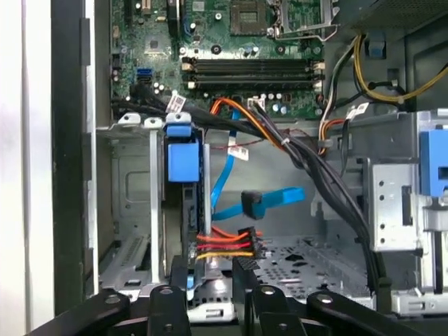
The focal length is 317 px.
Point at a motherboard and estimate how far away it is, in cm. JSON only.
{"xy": [241, 25], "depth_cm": 36.3}
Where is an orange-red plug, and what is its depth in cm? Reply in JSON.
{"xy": [244, 246], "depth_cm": 23.1}
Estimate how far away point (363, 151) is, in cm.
29.0
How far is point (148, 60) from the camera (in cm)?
36.1
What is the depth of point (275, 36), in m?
0.36
